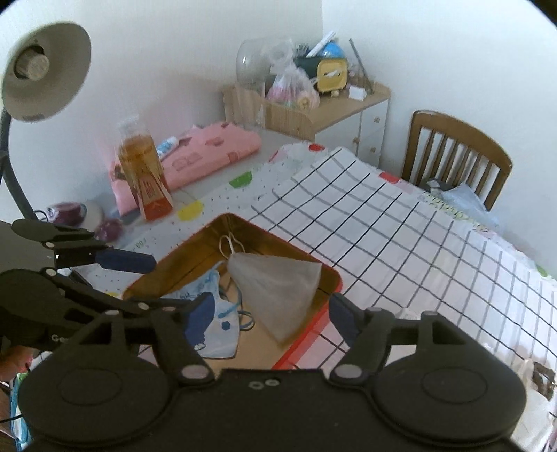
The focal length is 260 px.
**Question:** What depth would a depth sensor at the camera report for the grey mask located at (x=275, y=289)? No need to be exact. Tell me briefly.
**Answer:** Estimated at 0.28 meters.

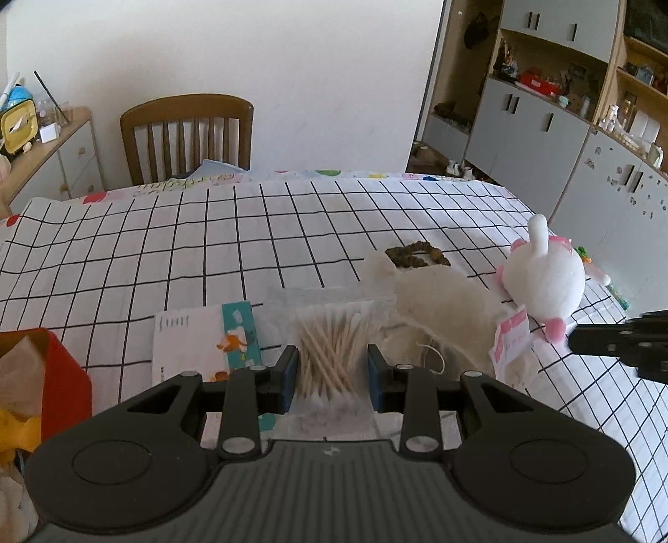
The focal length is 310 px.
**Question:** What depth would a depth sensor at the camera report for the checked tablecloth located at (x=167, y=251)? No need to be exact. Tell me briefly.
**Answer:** Estimated at 0.31 meters.

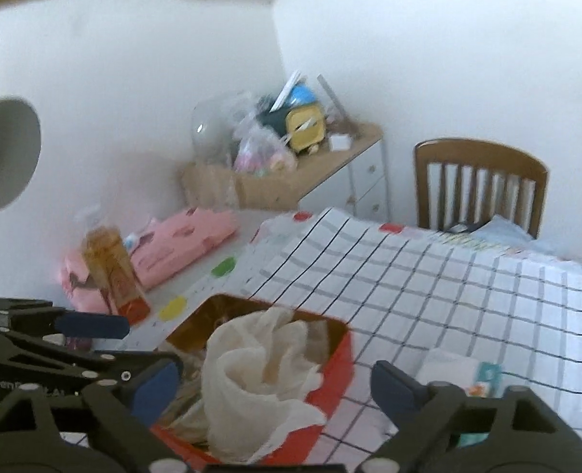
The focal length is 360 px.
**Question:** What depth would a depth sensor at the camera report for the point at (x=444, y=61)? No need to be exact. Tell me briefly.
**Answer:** Estimated at 0.97 meters.

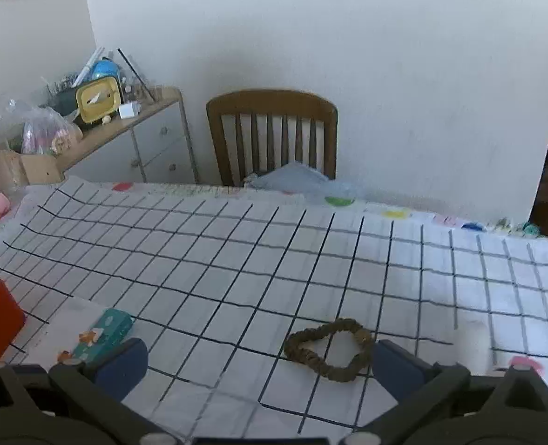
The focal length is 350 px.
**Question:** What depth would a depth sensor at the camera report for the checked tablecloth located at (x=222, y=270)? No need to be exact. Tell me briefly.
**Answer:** Estimated at 0.38 meters.

